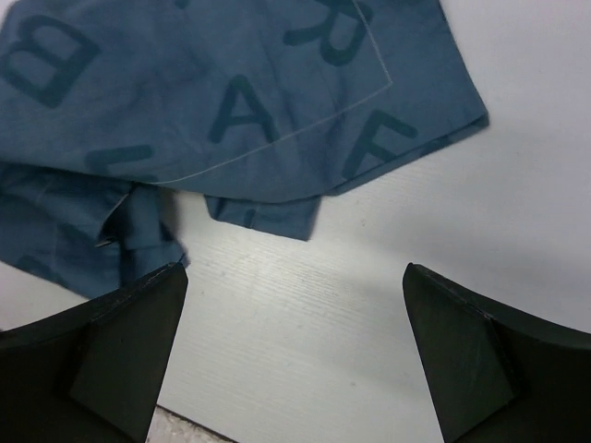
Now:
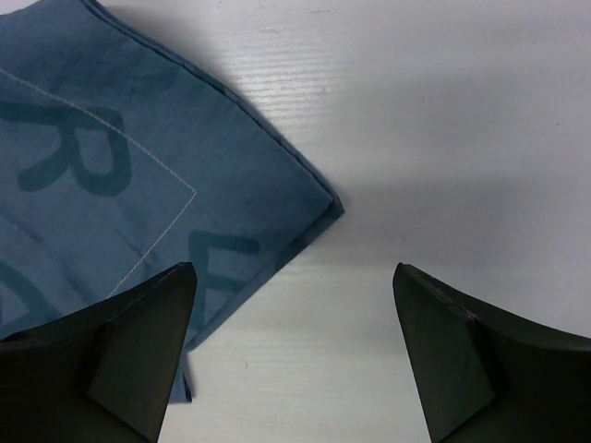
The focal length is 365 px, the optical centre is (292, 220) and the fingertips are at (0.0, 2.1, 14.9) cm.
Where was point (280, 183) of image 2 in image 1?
[452, 93]
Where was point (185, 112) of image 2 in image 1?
[413, 25]
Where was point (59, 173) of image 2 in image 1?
[311, 39]
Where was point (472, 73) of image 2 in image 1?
out of view
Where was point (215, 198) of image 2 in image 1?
[402, 91]
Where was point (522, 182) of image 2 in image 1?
out of view
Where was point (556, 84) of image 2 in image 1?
out of view
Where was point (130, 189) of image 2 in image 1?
[348, 66]
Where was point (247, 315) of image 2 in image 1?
[385, 182]
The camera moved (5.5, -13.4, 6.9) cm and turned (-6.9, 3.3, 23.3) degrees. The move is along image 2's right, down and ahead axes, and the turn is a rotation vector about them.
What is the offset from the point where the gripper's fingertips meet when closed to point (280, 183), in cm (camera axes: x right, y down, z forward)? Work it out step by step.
Match in image 1: (452, 93)
Lens distortion: small
Without the rotation = (452, 93) rotated by (6.9, -3.3, -23.3) degrees = (363, -7)
Disparity in y = -7 - 183 = -190 px
Pixels from centre = -7 - 220 = -227 px
Depth = (focal length × move down - pixels from centre × move ahead) / disparity = (365 × (-13.4) - (-227) × 6.9) / (-190) = (-4891 - (-1566.3)) / (-190) = -3324.7 / (-190) = 17.5 cm
Right of the camera = (x - centre x) × depth / focal length = (280 - 292) × 17.5 / 365 = -0.6 cm
Down from the camera = (y - centre y) × depth / focal length = (183 - 220) × 17.5 / 365 = -1.8 cm
Offset = (right, down, depth) - fingertips = (-0.6, -1.8, 17.5) - (0.0, 2.1, 14.9) = (-0.6, -3.9, 2.6) cm
If I closed now, would that point be between the fingertips? no
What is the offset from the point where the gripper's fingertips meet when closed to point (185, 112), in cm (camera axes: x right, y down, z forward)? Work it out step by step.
Match in image 1: (413, 25)
Lens distortion: small
Without the rotation = (413, 25) rotated by (6.9, -3.3, -23.3) degrees = (298, -63)
Disparity in y = -63 - 112 = -175 px
Pixels from centre = -63 - 220 = -283 px
Depth = (focal length × move down - pixels from centre × move ahead) / disparity = (365 × (-13.4) - (-283) × 6.9) / (-175) = (-4891 - (-1952.7)) / (-175) = -2938.3 / (-175) = 16.8 cm
Right of the camera = (x - centre x) × depth / focal length = (185 - 292) × 16.8 / 365 = -4.9 cm
Down from the camera = (y - centre y) × depth / focal length = (112 - 220) × 16.8 / 365 = -5.0 cm
Offset = (right, down, depth) - fingertips = (-4.9, -5.0, 16.8) - (0.0, 2.1, 14.9) = (-4.9, -7.1, 1.9) cm
If I closed now, would that point be between the fingertips? no
